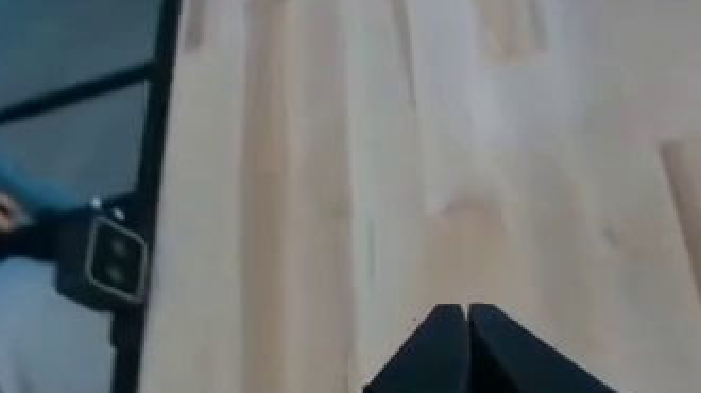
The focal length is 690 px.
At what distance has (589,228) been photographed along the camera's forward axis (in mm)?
353

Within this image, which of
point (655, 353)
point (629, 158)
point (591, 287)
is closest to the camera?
point (655, 353)

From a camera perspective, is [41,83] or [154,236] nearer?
[154,236]

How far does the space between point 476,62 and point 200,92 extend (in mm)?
206

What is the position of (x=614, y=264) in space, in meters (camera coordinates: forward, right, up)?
(0.339, 0.134, -0.034)

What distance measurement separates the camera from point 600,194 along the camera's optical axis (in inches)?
14.14

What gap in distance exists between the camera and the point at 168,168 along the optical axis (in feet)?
1.62

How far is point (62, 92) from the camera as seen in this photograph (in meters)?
2.02

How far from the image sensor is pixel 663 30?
1.276 feet

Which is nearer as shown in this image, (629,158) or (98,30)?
(629,158)

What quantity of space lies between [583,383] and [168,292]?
39.6 centimetres

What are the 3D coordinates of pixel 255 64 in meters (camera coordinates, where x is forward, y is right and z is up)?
(0.509, -0.066, 0.094)

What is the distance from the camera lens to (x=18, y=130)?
6.661 feet

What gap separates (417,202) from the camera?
40.2cm

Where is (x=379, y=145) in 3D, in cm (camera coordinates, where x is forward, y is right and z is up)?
(43.2, 1.9, 3.1)

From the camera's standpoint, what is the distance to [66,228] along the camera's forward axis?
0.42 m

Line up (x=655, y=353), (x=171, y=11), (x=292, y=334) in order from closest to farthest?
(x=655, y=353) < (x=292, y=334) < (x=171, y=11)

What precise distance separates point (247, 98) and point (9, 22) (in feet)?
6.99

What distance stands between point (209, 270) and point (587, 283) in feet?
0.75

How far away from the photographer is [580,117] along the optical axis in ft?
1.26

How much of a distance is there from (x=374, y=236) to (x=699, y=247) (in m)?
0.17

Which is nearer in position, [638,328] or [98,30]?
[638,328]

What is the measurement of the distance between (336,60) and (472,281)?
19.4cm
